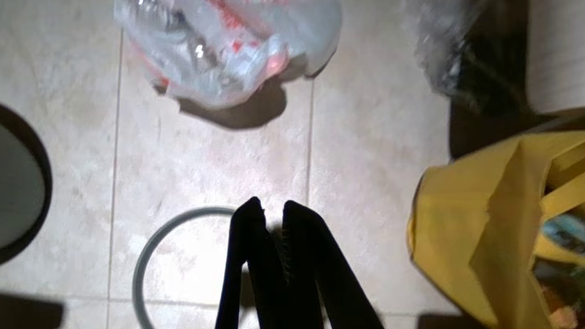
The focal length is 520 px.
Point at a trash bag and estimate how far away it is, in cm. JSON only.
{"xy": [232, 22], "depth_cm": 61.3}
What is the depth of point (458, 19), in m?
0.730
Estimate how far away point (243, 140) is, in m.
0.803
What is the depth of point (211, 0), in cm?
62.8
